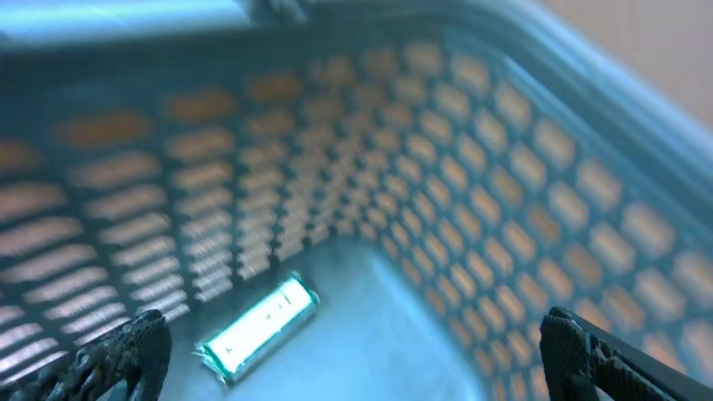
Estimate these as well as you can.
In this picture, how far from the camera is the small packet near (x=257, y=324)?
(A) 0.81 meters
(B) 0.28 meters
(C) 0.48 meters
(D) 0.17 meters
(B) 0.28 meters
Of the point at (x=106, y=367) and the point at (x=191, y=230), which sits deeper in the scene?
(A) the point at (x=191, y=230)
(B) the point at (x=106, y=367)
(A) the point at (x=191, y=230)
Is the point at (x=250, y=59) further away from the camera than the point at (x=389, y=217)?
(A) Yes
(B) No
(B) No
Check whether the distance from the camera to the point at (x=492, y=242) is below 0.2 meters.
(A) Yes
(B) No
(B) No
